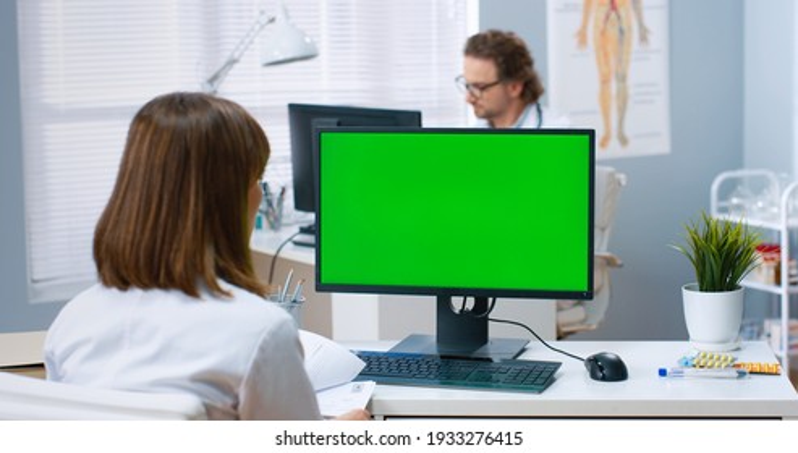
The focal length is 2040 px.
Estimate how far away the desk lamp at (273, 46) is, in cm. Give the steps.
Edge pixels: (201, 87), (316, 44)
Real size parallel to the image plane ≈ 39.3 cm
Apparent size = √((316 - 201)² + (87 - 44)²) = 123 px
Distance from the camera = focal length × real size / apparent size = 2040 × 39.3 / 123 = 651.8 cm
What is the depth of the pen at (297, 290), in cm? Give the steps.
Edge pixels: (299, 280), (299, 302)
Real size parallel to the image plane ≈ 4.1 cm
Apparent size = 302 - 280 = 22 px
Distance from the camera = focal length × real size / apparent size = 2040 × 4.1 / 22 = 380.2 cm
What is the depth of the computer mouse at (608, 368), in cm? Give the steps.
Edge pixels: (585, 366), (626, 366)
Real size parallel to the image plane ≈ 7.1 cm
Apparent size = 626 - 585 = 41 px
Distance from the camera = focal length × real size / apparent size = 2040 × 7.1 / 41 = 353.3 cm
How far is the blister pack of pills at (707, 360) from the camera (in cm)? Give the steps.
Edge pixels: (679, 359), (736, 362)
Real size parallel to the image plane ≈ 10.0 cm
Apparent size = √((736 - 679)² + (362 - 359)²) = 57 px
Distance from the camera = focal length × real size / apparent size = 2040 × 10.0 / 57 = 357.9 cm
